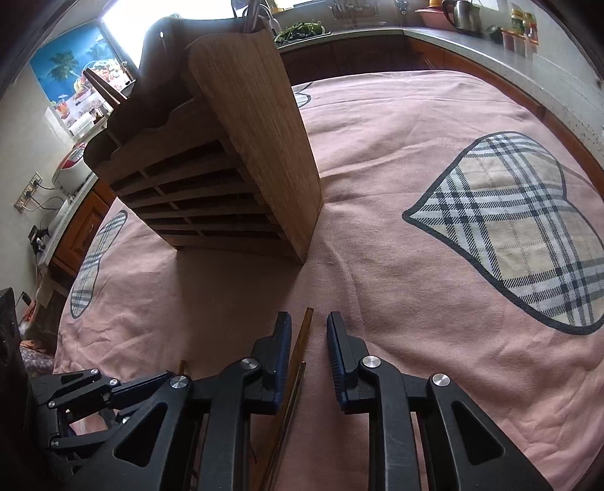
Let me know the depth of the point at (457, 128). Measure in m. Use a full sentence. Seen from the camera, the point at (457, 128) lies at a depth of 0.178 m.
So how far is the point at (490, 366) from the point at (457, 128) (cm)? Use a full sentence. The point at (490, 366) and the point at (457, 128) are 22.4 cm apart.
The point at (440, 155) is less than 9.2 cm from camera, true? no
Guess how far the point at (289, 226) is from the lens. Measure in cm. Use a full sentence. The range from the camera to the point at (289, 226) is 12.9 cm.
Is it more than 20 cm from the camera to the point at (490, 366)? no
